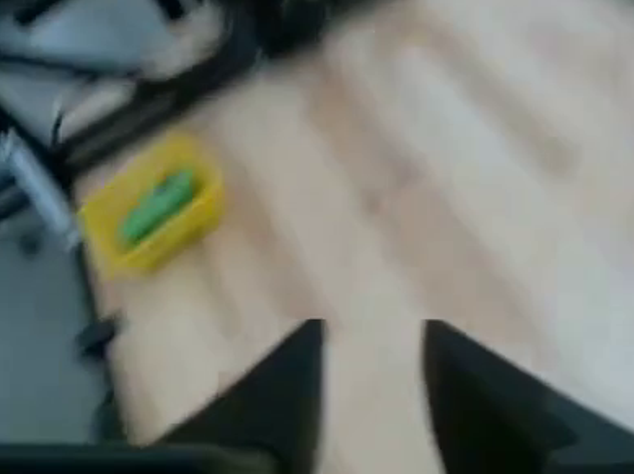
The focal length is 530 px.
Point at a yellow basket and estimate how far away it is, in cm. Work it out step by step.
Position in the image: (171, 155)
Opposite edges: (93, 248), (211, 164)
Span in pixels = sqrt((211 - 93)^2 + (248 - 164)^2) = 145 px
True span ≈ 17.3 cm
Depth = focal length * true span / span in pixels = 530 * 17.3 / 145 = 63.2 cm
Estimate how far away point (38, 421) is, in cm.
122.2
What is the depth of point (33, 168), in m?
0.67
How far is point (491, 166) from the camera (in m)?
0.55
